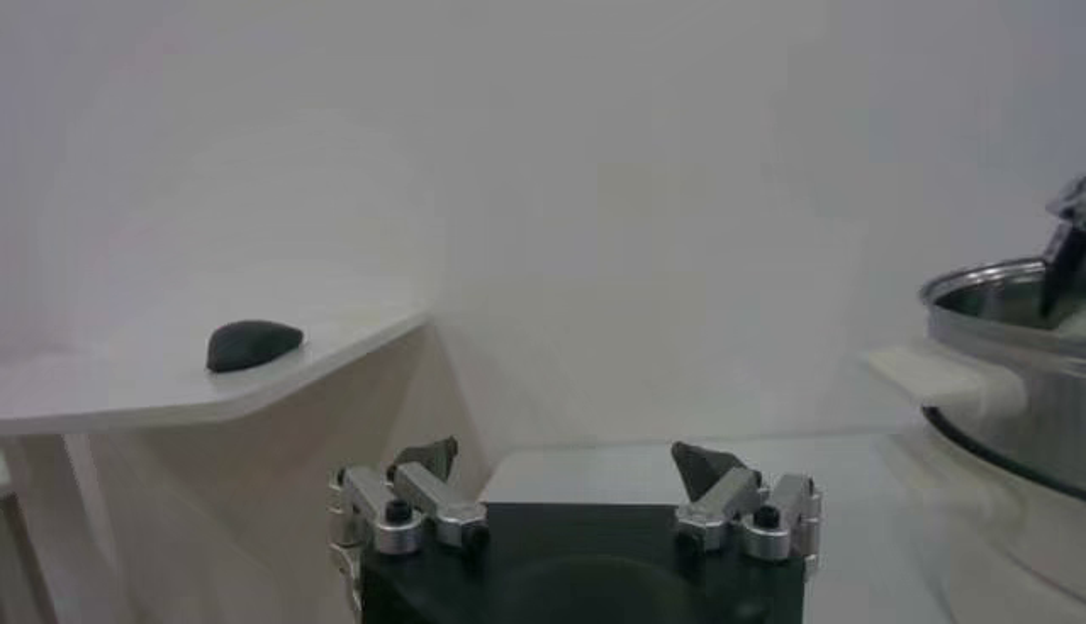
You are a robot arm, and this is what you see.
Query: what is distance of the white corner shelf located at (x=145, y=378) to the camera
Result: 54.3 cm
